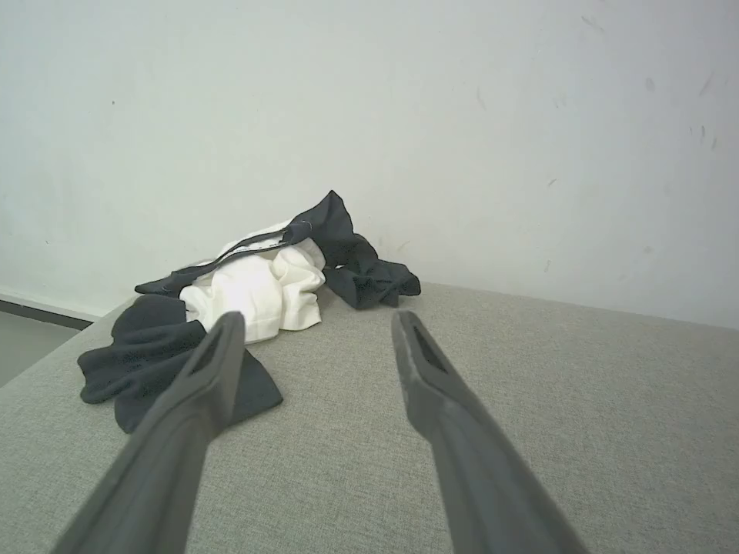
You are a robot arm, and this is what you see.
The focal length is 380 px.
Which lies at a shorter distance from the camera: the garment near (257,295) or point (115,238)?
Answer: the garment near (257,295)
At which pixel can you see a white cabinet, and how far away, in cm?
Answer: can't see any white cabinet
